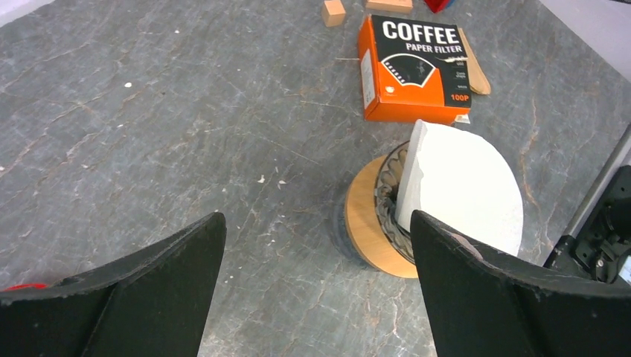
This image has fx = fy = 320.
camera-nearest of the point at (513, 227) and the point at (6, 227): point at (513, 227)
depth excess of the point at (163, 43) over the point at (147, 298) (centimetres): 34
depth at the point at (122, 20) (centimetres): 42
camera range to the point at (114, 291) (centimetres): 7
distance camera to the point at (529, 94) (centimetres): 52
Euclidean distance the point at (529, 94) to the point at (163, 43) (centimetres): 56
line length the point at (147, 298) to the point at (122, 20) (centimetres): 46
